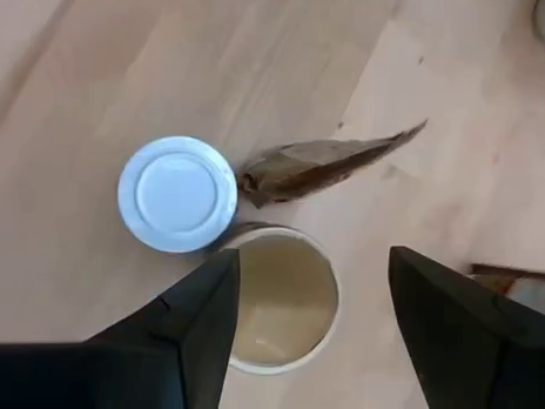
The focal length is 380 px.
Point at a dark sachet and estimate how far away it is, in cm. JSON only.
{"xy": [328, 162], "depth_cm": 16.2}
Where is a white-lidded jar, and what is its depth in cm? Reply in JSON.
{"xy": [177, 194], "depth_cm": 14.2}
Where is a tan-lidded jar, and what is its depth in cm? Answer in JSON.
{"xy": [277, 294], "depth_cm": 15.2}
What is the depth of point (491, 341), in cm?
6.2
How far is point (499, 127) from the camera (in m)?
0.307
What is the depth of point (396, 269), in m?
0.099
